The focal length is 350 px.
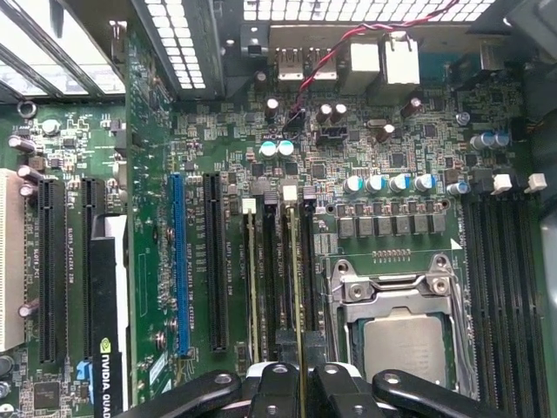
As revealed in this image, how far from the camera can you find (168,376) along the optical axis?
14.5 centimetres

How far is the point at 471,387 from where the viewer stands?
0.185m

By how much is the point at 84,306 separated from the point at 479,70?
23.6 centimetres

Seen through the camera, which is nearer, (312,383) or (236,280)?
(312,383)

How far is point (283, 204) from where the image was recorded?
7.06 inches

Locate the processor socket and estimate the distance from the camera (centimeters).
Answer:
(402,344), 18.0 centimeters

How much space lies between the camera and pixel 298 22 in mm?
158

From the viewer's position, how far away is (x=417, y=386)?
0.101 metres

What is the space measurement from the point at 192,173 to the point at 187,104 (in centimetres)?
3.9

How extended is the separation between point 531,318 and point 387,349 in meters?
0.087

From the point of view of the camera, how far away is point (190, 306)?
180mm

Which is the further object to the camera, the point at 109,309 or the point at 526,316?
the point at 526,316

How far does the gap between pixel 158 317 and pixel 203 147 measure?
9.3 cm

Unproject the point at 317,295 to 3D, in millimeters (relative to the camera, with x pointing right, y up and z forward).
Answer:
(21, -43, 183)

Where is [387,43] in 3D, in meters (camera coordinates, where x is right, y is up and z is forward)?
(0.054, 0.084, 0.168)

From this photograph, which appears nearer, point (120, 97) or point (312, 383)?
point (312, 383)

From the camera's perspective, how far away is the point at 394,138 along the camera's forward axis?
7.71 inches

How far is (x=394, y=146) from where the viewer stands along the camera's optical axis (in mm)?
196
